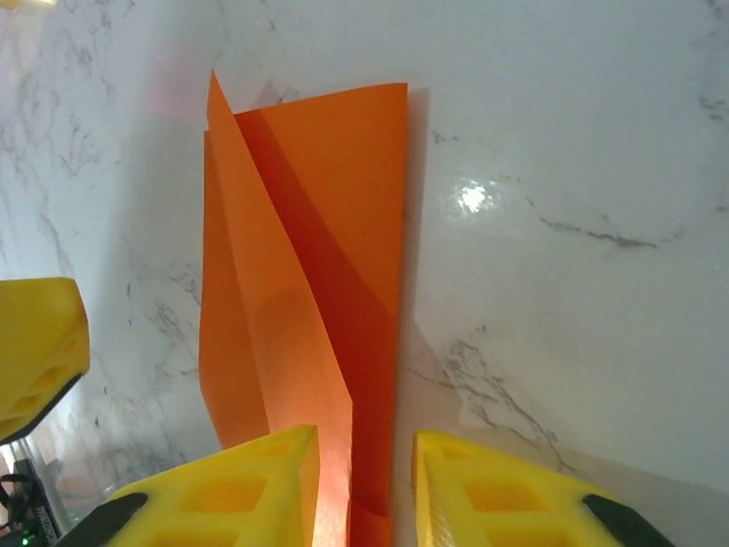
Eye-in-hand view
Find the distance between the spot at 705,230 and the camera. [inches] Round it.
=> 3 inches
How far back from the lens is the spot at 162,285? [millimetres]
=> 198 millimetres
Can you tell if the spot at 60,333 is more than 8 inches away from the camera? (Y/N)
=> N
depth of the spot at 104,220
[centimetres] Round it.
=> 24 centimetres
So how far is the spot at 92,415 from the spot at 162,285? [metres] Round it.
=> 0.14 metres
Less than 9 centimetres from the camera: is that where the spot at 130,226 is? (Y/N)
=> N
